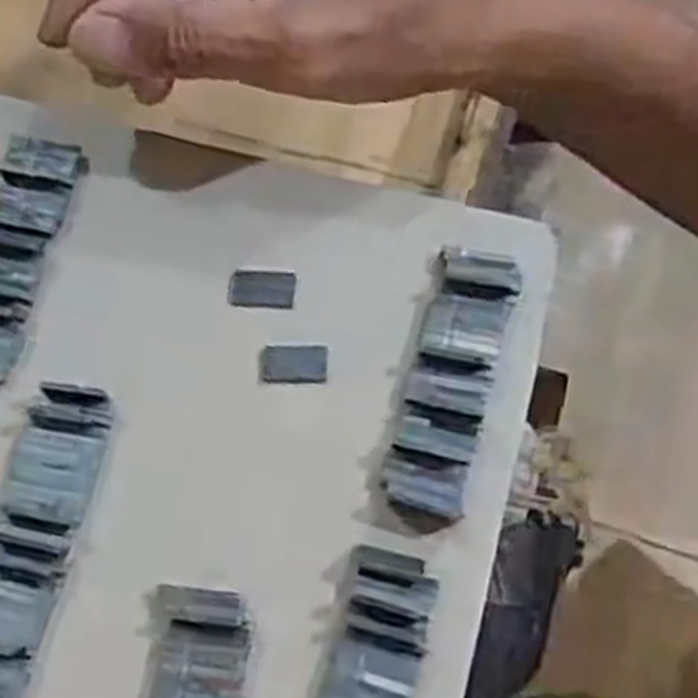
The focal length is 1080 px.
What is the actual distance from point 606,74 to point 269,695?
0.226 m

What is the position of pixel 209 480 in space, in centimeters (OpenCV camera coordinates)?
(-4.1, 3.9, 31.4)

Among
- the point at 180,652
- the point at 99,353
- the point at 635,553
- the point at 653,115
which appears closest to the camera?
the point at 180,652

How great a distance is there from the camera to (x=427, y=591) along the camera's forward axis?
0.297 m

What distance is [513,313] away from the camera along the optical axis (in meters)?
0.325

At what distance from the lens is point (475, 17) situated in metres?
0.330

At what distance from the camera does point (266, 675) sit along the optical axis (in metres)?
0.290

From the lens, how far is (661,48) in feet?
1.206

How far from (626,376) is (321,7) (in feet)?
2.852

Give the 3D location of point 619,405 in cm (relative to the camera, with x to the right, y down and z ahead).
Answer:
(27.4, 5.8, 111.2)

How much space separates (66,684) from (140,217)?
14.4cm

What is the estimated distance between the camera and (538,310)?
1.079 ft

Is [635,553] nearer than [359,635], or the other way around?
[359,635]

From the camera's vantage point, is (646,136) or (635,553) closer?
(646,136)

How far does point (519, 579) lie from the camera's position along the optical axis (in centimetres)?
31.1

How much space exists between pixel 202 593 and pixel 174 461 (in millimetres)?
40

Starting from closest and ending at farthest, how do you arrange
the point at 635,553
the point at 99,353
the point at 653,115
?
the point at 99,353 → the point at 653,115 → the point at 635,553

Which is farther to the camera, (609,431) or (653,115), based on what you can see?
(609,431)

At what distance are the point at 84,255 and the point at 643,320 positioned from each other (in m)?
0.872

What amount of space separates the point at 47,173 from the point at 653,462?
0.874 m

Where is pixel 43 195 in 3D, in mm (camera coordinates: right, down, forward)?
(-97, -49, 337)

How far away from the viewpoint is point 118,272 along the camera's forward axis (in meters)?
0.333

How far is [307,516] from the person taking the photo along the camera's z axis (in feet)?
1.018
